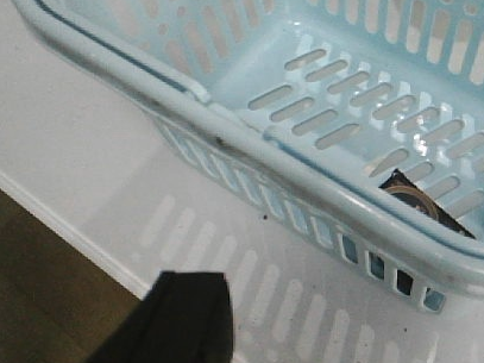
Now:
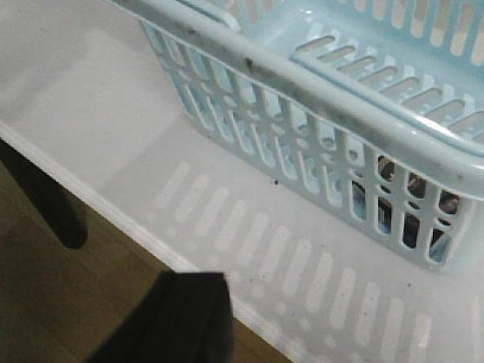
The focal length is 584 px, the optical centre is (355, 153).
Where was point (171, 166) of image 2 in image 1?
[155, 199]
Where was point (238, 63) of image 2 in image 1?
[208, 139]
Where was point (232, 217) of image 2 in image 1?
[219, 256]
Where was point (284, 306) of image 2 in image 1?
[275, 353]
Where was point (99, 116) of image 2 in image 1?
[79, 144]
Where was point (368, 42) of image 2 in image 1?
[361, 55]
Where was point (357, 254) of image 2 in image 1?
[350, 294]
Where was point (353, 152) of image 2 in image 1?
hidden
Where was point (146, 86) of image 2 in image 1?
[128, 110]
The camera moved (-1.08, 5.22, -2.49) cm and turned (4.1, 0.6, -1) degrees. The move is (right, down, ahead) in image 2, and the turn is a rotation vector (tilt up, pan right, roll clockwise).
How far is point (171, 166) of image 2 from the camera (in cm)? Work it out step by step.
Match in image 1: (155, 199)
Lens distortion: small
Corrected for the turn = (155, 199) rotated by (-4.1, -0.6, 1) degrees = (145, 238)
Shift in y = 238 - 166 = 72 px
Pixels from centre = 238 - 153 = 85 px
Depth = (focal length * move down - pixels from centre * move ahead) / shift = (584 * 5.22 - 85 * (-2.49)) / 72 = (3048.48 - (-211.65)) / 72 = 3260.13 / 72 = 45.3 cm
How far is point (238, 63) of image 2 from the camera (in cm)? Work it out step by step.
Match in image 1: (208, 139)
Lens distortion: small
Corrected for the turn = (208, 139) rotated by (-4.1, -0.6, 1) degrees = (201, 178)
Shift in y = 178 - 63 = 115 px
Pixels from centre = 178 - 153 = 25 px
Depth = (focal length * move down - pixels from centre * move ahead) / shift = (584 * 5.22 - 25 * (-2.49)) / 115 = (3048.48 - (-62.25)) / 115 = 3110.73 / 115 = 27.0 cm
